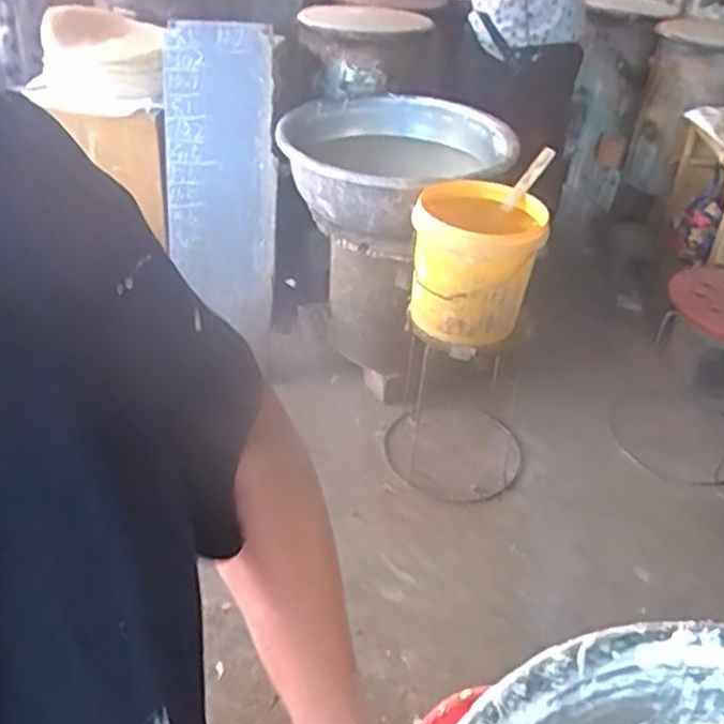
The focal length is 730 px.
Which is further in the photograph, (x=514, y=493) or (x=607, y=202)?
(x=607, y=202)

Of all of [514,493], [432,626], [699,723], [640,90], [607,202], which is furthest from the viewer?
[607,202]

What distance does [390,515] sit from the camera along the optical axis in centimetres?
165.7

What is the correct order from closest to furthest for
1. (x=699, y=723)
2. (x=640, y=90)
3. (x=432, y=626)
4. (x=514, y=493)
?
(x=699, y=723) → (x=432, y=626) → (x=514, y=493) → (x=640, y=90)

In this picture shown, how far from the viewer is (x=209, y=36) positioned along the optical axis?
1740 millimetres

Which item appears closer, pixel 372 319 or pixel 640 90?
pixel 372 319

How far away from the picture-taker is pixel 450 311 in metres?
1.474

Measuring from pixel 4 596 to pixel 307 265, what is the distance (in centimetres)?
184.1

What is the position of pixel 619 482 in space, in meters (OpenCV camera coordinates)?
(0.622, 0.291, 1.775)

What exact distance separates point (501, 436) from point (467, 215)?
0.629 m

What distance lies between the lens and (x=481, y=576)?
155.1cm

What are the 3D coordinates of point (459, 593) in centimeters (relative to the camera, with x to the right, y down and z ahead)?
(20.3, 48.0, 151.9)

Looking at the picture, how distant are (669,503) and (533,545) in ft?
1.251

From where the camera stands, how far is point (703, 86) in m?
2.035

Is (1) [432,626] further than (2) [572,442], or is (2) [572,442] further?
(2) [572,442]

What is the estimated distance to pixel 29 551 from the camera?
0.207 m

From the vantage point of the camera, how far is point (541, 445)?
187.1 cm

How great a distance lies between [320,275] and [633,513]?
0.991m

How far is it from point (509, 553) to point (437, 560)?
162 millimetres

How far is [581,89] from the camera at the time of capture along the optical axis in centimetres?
255.1

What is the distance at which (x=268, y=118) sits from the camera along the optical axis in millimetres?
1767

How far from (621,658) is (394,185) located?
3.697 ft

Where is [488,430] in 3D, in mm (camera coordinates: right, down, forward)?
(330, 177, 1908)
